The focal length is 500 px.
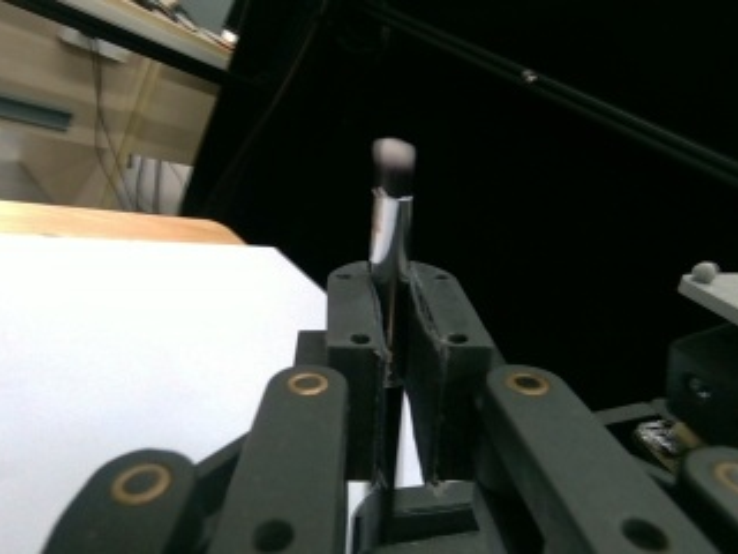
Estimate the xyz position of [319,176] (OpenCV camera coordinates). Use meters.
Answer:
(-0.157, -0.311, 1.547)

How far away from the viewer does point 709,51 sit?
97.1 cm

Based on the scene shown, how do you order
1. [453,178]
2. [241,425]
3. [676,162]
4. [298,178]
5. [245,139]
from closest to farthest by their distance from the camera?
[241,425] → [676,162] → [453,178] → [245,139] → [298,178]

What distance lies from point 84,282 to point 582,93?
3.418 ft

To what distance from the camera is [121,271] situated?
1.343ft

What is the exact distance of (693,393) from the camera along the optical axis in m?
0.164

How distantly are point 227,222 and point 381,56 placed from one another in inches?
26.08

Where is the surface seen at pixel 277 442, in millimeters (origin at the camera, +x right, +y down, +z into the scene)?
(-11, 20, 60)

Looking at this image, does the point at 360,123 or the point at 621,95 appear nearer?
the point at 621,95

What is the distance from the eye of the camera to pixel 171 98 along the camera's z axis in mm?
1542

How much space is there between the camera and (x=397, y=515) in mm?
128

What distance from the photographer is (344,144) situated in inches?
58.54

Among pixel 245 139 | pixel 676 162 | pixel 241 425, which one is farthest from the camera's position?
pixel 245 139

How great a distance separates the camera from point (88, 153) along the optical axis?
1.557 metres

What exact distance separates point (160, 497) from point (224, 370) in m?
0.330

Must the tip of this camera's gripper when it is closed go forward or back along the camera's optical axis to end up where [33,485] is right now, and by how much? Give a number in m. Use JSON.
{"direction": "forward", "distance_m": 0.107}

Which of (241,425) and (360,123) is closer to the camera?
(241,425)

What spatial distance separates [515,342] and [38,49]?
4.504ft

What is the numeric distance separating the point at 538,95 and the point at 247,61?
0.757 metres

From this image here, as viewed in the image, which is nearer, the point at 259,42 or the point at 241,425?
the point at 241,425

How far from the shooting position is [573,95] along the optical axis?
1.076 meters

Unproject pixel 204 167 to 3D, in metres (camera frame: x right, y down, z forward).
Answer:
(-0.494, -0.327, 1.464)

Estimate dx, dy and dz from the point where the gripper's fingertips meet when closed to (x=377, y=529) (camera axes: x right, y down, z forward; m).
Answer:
(0.000, 0.057, 0.014)

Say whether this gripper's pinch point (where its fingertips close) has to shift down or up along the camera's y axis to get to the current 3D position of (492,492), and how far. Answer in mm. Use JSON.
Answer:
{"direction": "down", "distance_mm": 24}

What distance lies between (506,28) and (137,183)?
1271 millimetres

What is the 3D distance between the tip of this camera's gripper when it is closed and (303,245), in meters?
1.491

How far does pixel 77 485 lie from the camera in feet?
0.763
